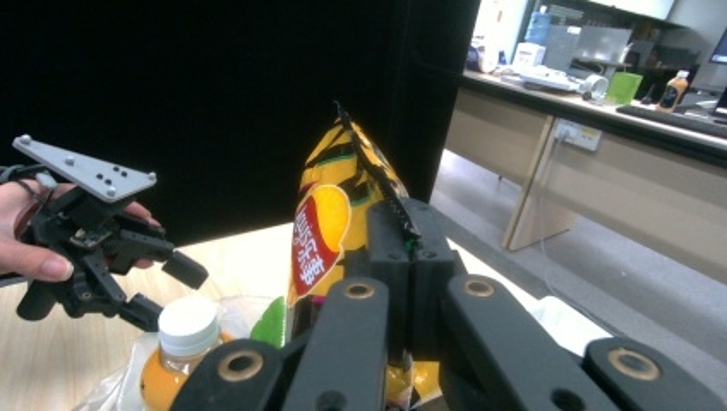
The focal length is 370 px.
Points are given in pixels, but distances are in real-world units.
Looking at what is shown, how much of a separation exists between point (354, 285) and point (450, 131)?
2070 millimetres

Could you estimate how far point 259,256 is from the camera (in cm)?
53.4

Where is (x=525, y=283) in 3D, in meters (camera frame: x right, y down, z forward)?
(0.716, 0.343, 1.643)

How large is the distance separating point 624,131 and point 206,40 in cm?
118.7

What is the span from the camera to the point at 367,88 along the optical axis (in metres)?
1.49

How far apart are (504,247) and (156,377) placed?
1856mm

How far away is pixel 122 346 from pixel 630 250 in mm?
2333

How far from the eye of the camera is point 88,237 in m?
0.29

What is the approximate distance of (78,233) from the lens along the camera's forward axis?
285 millimetres

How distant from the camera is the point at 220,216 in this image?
4.674ft

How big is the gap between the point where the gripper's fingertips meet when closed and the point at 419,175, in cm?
150.9

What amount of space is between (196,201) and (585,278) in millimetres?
1719

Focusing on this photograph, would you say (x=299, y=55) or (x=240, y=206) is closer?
(x=299, y=55)

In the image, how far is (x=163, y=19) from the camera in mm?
1029

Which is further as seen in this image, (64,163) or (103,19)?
(103,19)

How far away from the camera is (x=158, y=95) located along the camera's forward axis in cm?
110.8

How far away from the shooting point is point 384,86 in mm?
1500

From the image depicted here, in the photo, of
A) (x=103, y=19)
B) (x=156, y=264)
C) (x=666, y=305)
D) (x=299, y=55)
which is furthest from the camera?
(x=666, y=305)

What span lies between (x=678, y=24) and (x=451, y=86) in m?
4.44

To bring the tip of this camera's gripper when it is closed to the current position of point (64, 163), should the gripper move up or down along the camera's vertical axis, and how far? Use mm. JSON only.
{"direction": "up", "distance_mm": 37}

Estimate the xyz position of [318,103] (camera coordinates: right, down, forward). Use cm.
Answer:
(-17.2, -38.7, 140.6)

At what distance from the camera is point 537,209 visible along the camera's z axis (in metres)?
1.79

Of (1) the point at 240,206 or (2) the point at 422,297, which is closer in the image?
(2) the point at 422,297

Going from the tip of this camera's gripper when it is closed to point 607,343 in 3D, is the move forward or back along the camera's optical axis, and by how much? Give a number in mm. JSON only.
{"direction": "back", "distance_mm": 55}

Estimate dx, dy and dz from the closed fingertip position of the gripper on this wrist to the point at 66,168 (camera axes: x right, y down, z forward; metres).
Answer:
(-0.219, -0.033, 0.149)

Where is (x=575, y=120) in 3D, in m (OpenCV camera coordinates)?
(0.592, -0.239, 1.037)

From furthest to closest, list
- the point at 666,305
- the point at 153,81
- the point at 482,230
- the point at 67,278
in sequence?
the point at 482,230
the point at 666,305
the point at 153,81
the point at 67,278
